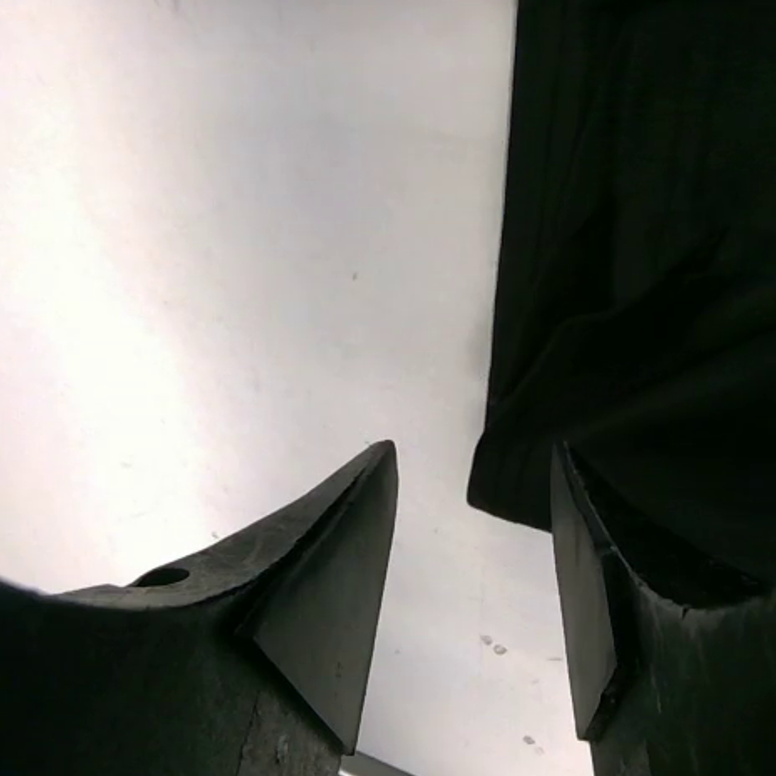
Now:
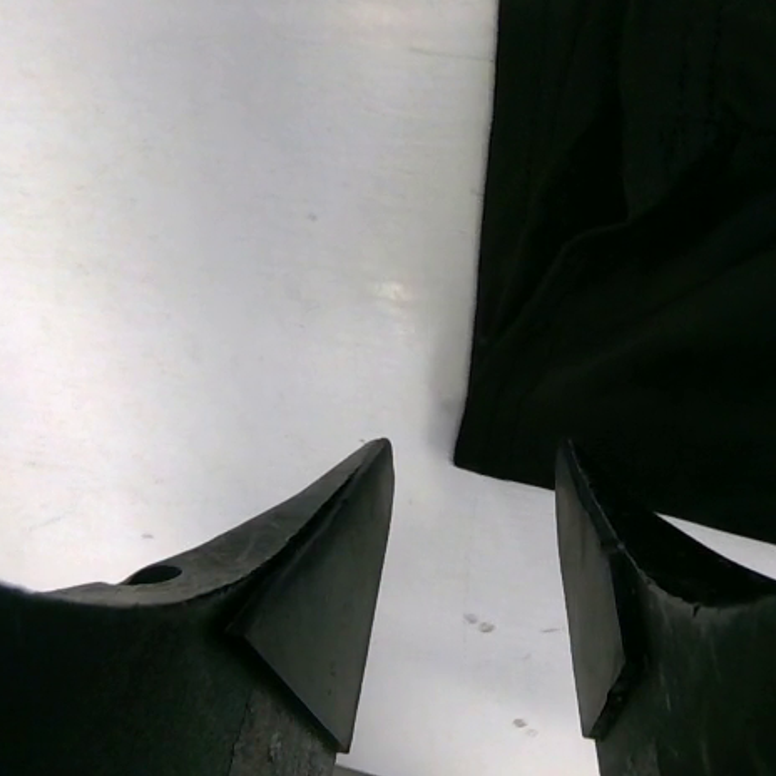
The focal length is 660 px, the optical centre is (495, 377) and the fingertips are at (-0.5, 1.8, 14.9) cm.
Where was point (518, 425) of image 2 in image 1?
[524, 475]
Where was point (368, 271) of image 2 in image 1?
[401, 328]
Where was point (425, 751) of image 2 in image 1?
[445, 754]
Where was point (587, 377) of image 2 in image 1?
[584, 439]
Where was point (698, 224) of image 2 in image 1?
[684, 312]
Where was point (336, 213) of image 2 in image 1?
[375, 275]
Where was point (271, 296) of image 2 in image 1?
[319, 342]
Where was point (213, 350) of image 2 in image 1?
[270, 382]
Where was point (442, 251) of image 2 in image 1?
[463, 316]
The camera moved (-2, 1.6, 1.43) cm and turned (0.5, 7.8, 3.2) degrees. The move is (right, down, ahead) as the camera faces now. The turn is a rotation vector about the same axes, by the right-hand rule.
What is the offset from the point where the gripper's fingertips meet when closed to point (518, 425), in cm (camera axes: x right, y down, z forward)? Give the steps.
In image 1: (524, 475)
Lens distortion: small
With the camera's turn undone = (524, 475) rotated by (-0.5, -7.8, -3.2) degrees = (440, 482)
Shift in x = 440 - 518 = -78 px
Pixels from centre = 440 - 495 = -55 px
Depth = (focal length * move right - pixels from centre * move ahead) / shift = (660 * (-2) - (-55) * 1.43) / (-78) = (-1320 - (-78.65)) / (-78) = -1241.35 / (-78) = 15.9 cm
Right of the camera = (x - centre x) * depth / focal length = (518 - 495) * 15.9 / 660 = 0.6 cm
Down from the camera = (y - centre y) * depth / focal length = (425 - 377) * 15.9 / 660 = 1.2 cm
From the fingertips = (right, down, depth) - fingertips = (0.6, 1.2, 15.9) - (-0.5, 1.8, 14.9) = (1.1, -0.6, 1.0) cm
Is that point where the fingertips would close? maybe
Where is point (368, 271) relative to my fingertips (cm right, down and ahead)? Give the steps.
In image 1: (401, 328)
Lens distortion: small
With the camera's turn undone = (401, 328) rotated by (-0.5, -7.8, -3.2) degrees = (305, 340)
Shift in y = 340 - 271 = 69 px
Pixels from centre = 340 - 377 = -37 px
Depth = (focal length * move down - pixels from centre * move ahead) / shift = (660 * 1.6 - (-37) * 1.43) / 69 = (1056 - (-52.91)) / 69 = 1108.91 / 69 = 16.1 cm
Right of the camera = (x - centre x) * depth / focal length = (368 - 495) * 16.1 / 660 = -3.1 cm
Down from the camera = (y - centre y) * depth / focal length = (271 - 377) * 16.1 / 660 = -2.6 cm
From the fingertips = (right, down, depth) - fingertips = (-3.1, -2.6, 16.1) - (-0.5, 1.8, 14.9) = (-2.6, -4.4, 1.2) cm
Is that point where the fingertips would close? no
